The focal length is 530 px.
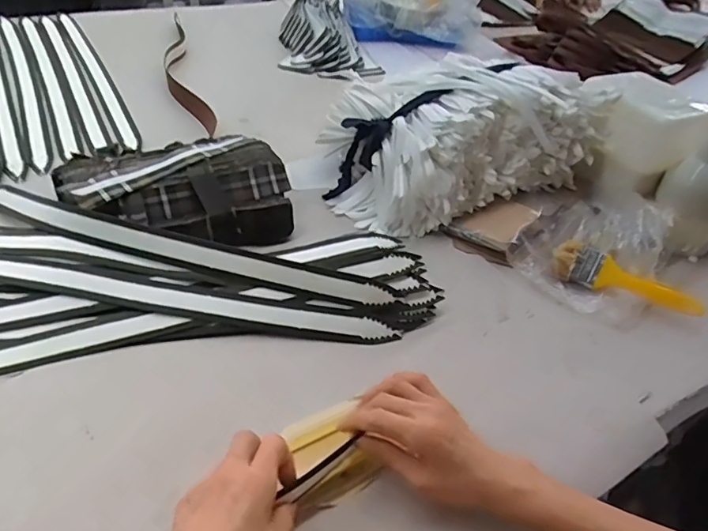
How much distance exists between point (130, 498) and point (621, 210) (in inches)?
27.19

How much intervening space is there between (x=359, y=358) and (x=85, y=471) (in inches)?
10.63

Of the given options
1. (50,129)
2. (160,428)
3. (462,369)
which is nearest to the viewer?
(160,428)

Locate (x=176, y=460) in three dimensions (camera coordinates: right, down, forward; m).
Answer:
(-0.159, 0.174, 0.471)

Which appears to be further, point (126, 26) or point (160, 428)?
point (126, 26)

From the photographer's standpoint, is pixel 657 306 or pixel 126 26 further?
pixel 126 26

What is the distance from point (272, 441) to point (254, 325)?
0.187 m

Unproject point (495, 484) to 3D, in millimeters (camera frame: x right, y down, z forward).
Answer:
(108, 167, 401)

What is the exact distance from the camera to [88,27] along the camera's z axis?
3.817 ft

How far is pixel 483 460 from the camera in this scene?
408 millimetres

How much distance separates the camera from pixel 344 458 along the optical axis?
0.444 m

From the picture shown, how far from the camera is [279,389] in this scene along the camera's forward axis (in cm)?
53.3

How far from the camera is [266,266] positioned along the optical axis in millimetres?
570

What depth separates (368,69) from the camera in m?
1.174

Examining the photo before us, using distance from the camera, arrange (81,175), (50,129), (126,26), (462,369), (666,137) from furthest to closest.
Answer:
(126,26)
(50,129)
(666,137)
(81,175)
(462,369)

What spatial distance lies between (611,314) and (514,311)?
119mm

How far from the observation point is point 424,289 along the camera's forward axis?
1.964 ft

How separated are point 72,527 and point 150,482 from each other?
64 millimetres

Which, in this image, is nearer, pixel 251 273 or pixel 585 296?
pixel 251 273

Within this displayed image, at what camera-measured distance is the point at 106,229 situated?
57.8 centimetres

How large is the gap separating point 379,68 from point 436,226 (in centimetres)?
59.9

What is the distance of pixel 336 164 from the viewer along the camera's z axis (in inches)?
31.41

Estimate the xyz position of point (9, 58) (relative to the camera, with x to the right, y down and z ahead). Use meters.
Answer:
(-0.673, -0.405, 1.030)
